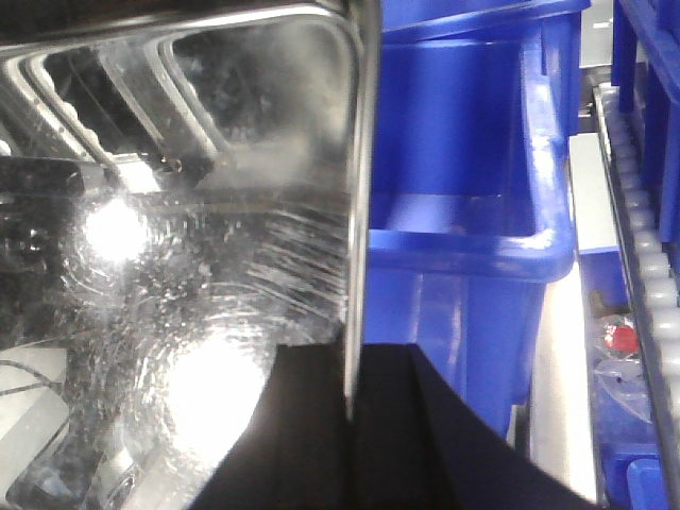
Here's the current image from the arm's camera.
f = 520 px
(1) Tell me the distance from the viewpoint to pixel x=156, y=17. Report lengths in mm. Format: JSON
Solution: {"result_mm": 200}
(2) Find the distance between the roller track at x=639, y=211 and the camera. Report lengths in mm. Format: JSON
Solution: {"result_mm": 533}
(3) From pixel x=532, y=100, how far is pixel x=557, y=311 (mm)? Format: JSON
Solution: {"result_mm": 165}
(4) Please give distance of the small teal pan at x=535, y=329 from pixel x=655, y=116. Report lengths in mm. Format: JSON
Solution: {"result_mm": null}
